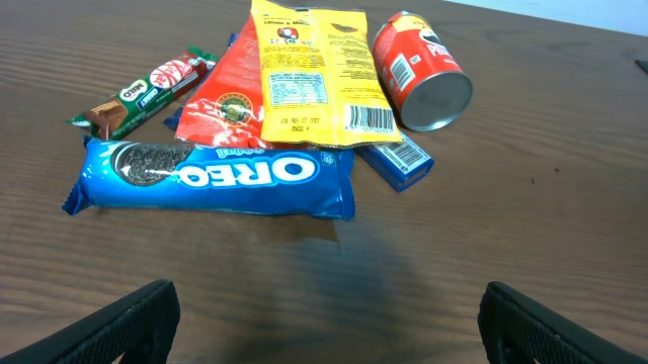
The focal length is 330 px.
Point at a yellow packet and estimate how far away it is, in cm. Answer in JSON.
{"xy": [325, 101], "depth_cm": 24.6}
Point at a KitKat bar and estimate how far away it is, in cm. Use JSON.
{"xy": [111, 119], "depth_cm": 25.2}
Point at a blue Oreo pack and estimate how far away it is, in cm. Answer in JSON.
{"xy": [138, 175], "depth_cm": 20.1}
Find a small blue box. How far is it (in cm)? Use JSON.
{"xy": [401, 162], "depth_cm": 26.5}
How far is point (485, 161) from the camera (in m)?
0.317
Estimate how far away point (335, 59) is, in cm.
27.5
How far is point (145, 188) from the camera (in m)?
0.203
